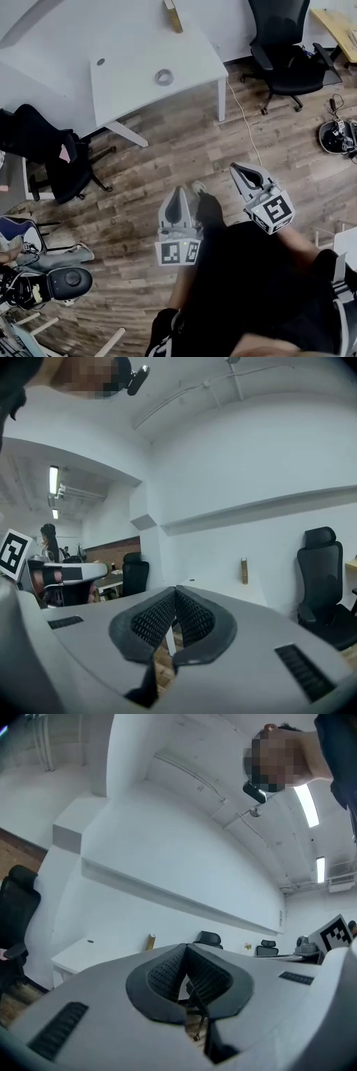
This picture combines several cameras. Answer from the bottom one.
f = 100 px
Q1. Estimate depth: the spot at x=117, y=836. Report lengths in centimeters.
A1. about 95.1 cm

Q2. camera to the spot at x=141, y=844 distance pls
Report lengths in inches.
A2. about 41.5 in

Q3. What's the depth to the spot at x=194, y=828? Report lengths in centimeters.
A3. about 143.1 cm

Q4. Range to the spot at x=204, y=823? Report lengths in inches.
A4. about 60.9 in

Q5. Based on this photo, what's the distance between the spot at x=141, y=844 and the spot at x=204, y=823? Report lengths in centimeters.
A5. about 115.8 cm

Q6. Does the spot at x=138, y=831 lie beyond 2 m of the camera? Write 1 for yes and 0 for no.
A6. 0

